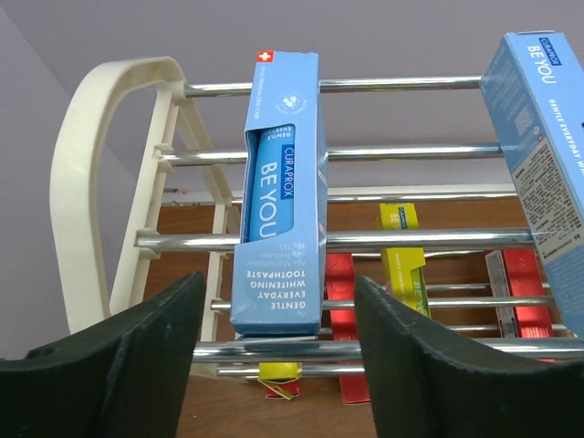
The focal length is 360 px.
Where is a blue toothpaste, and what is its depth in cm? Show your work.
Position in the image: (272, 193)
Edge pixels: (254, 182), (293, 183)
Size in pixels = sqrt((293 - 254)^2 + (183 - 182)^2) = 39 px
Physical size: about 2.0 cm
Depth = focal length * physical size / size in pixels = 360 * 2.0 / 39 = 18.5 cm
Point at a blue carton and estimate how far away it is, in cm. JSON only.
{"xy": [280, 253], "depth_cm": 15.5}
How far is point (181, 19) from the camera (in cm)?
35.2
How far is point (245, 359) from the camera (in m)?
0.168
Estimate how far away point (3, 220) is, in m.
0.337
